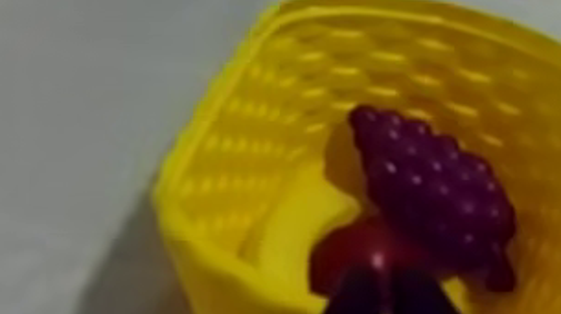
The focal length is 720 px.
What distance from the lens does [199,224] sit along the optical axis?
31.0cm

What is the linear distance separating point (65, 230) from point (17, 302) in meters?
0.056

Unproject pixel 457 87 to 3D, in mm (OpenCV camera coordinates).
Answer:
(103, -41, 407)

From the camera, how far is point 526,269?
0.353 m

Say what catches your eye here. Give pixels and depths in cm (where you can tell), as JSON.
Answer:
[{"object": "banana", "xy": [293, 213], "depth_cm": 39.0}, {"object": "small red fruit", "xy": [368, 254]}]

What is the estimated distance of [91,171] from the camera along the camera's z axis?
0.436 meters

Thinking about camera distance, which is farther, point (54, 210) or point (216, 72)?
point (216, 72)

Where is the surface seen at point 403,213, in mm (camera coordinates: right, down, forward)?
(65, 30, 371)

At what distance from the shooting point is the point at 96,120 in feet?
1.561

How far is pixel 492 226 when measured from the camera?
36.0 cm

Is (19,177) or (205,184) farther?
(19,177)

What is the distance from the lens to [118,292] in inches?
14.34

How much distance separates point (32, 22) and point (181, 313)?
1.097 ft

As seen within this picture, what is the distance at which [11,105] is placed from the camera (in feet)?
1.594

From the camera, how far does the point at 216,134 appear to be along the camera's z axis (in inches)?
12.99

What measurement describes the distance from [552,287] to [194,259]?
0.177m

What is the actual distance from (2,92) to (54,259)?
177 mm

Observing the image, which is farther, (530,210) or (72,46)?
(72,46)
